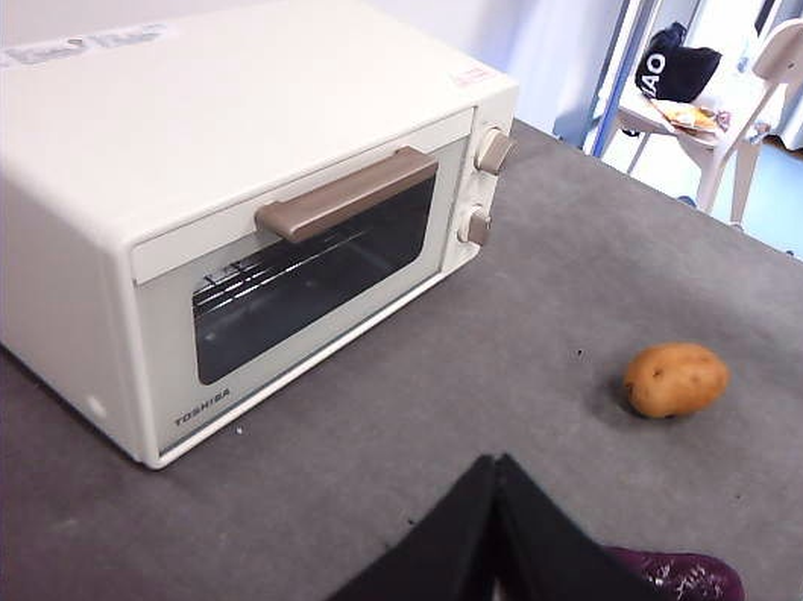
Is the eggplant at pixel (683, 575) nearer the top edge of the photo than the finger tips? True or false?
False
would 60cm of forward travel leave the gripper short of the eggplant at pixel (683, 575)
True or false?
False
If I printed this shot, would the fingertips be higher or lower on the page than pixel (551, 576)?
Higher
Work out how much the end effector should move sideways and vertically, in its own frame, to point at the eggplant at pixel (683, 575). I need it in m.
Right 0.120m; down 0.226m
